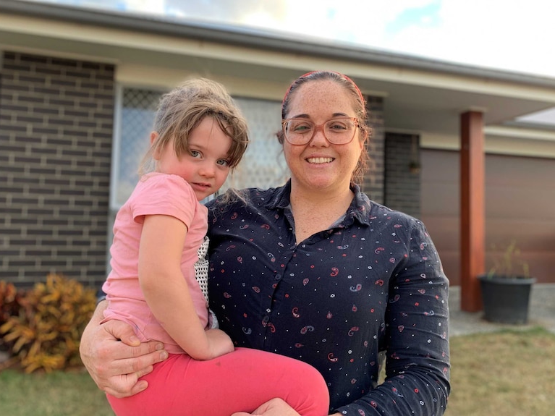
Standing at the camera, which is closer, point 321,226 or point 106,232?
point 321,226

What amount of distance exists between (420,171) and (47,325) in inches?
251

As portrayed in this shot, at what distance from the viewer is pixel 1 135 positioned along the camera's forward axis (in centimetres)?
421

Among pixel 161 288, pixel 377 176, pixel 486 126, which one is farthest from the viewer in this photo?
pixel 486 126

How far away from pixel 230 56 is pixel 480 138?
12.8ft

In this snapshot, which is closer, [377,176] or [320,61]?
[320,61]

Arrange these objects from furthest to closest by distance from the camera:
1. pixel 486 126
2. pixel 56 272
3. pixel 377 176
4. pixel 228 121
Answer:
1. pixel 486 126
2. pixel 377 176
3. pixel 56 272
4. pixel 228 121

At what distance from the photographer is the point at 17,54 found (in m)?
4.21

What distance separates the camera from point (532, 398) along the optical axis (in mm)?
3520

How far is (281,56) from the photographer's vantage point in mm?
4320

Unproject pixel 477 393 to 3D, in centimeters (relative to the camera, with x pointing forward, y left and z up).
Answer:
(360, -171, -159)

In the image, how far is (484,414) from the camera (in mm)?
3263

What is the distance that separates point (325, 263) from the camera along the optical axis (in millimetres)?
1217

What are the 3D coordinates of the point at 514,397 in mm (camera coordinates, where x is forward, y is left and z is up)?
(3527, -1990, -1594)

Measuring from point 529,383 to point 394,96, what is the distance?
11.8ft

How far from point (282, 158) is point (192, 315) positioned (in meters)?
3.49

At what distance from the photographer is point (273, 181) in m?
4.98

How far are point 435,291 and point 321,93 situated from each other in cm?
70

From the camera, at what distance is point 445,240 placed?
7.79m

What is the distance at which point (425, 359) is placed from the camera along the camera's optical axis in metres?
1.17

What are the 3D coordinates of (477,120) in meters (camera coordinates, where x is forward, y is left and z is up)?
(6.01, -2.86, 1.25)

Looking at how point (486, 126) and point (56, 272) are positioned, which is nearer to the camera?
point (56, 272)

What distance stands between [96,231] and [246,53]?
7.99 feet
